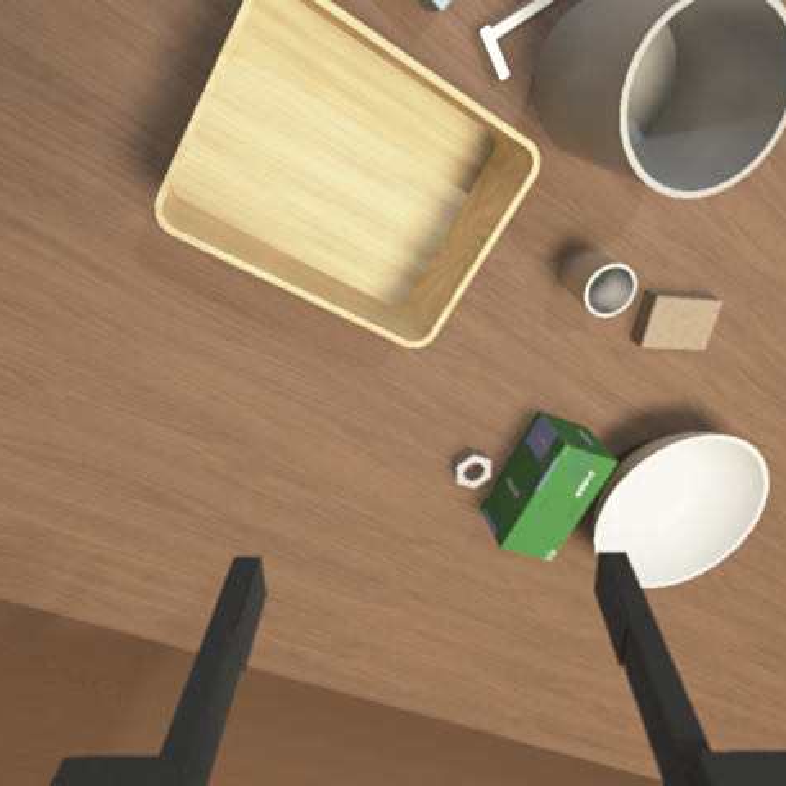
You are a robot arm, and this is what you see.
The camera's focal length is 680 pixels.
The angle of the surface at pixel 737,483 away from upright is 35 degrees.
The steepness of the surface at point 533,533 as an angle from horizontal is 0 degrees.
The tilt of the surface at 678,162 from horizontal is 90 degrees.
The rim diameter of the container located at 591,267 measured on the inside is 3.1 cm.
